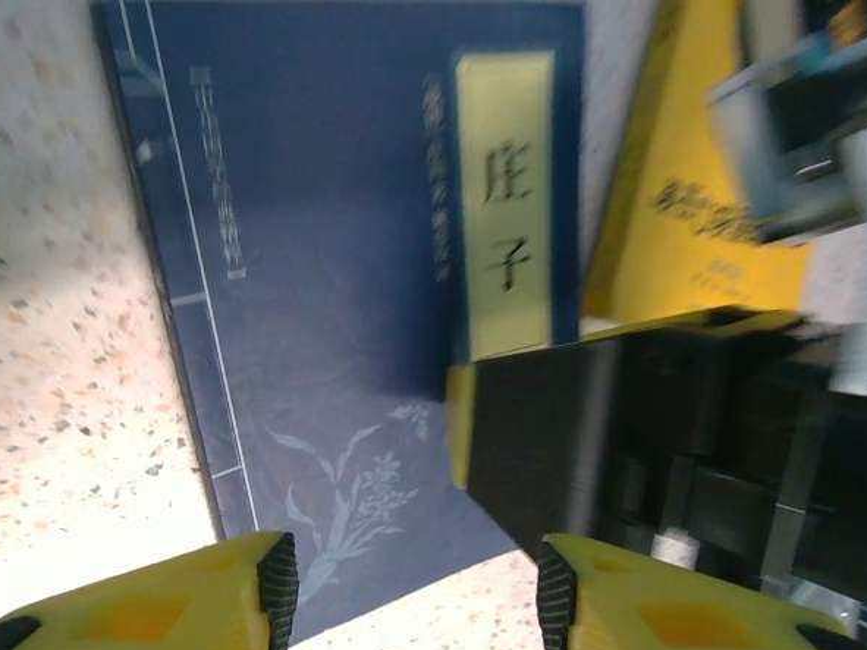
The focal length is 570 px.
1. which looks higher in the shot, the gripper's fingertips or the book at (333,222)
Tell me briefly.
In the shot, the book at (333,222) appears higher than the gripper's fingertips.
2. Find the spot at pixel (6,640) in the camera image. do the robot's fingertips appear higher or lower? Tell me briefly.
The robot's fingertips are higher in the camera image.
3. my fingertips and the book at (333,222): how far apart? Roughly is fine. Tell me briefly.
The gap from the gripper tips to the book at (333,222) is around 11cm.
